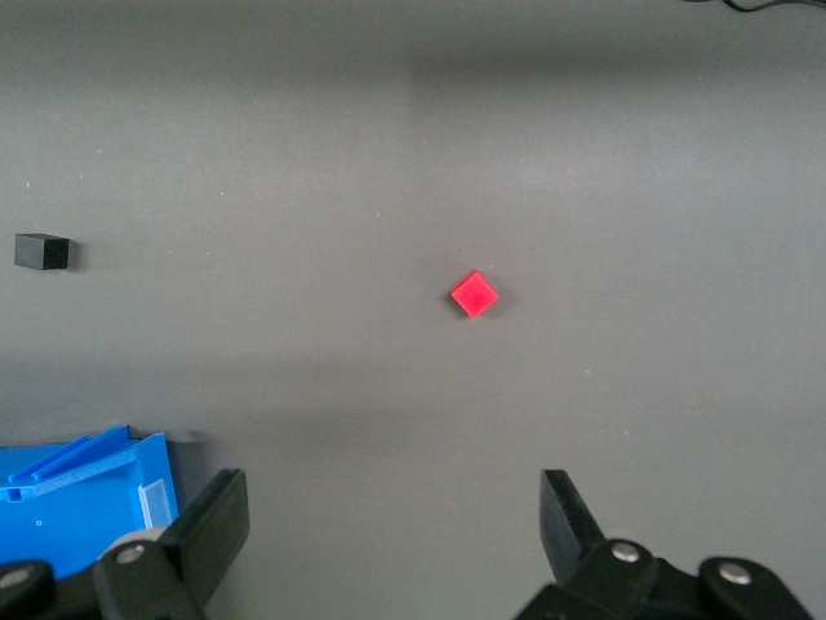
<question>To grasp the red cube located at <474, 295>, what opening width is needed? Give it in inches.</question>
<answer>Approx. 1.6 inches.</answer>
<question>Could you work out the distance between the black cube located at <41, 252> and the red cube located at <474, 295>? Give it in inches.</question>
<answer>Approx. 19.0 inches.</answer>
